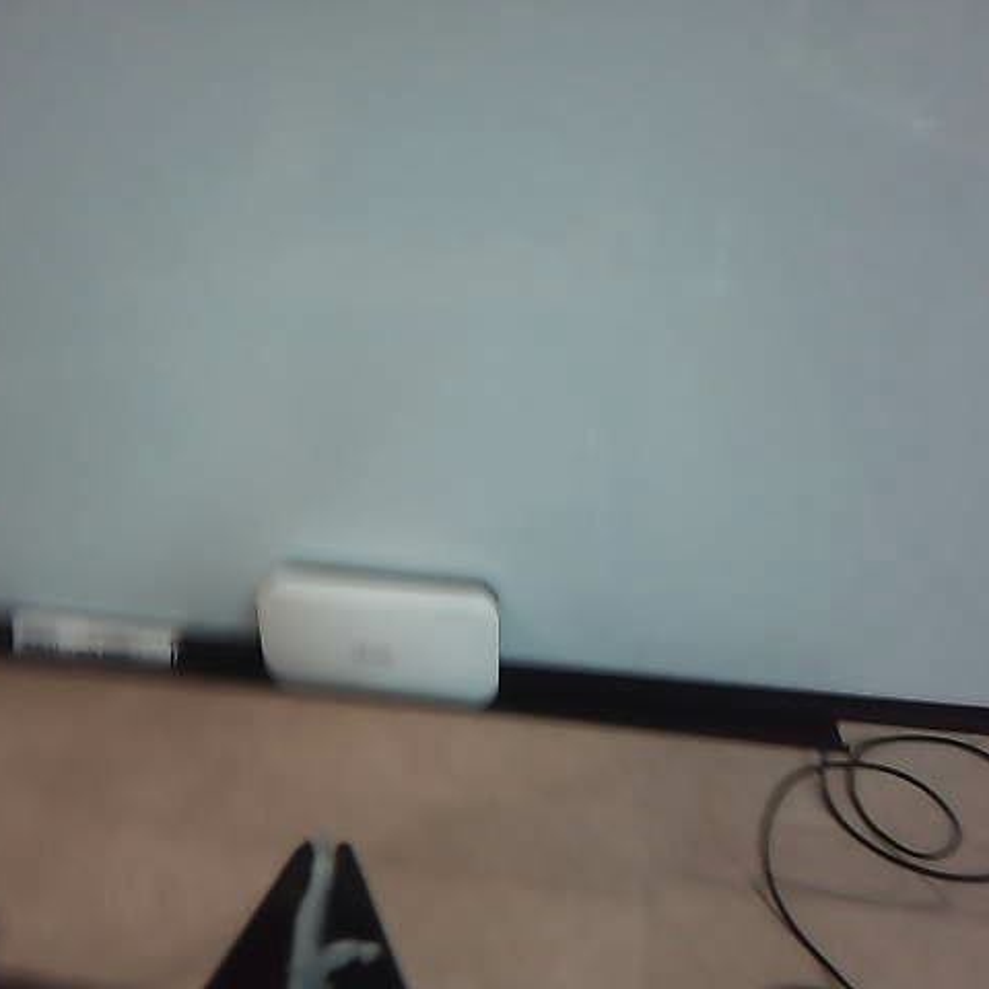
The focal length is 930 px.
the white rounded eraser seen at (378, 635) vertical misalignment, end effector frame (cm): 22.9 down
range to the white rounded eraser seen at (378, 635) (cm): 47.5
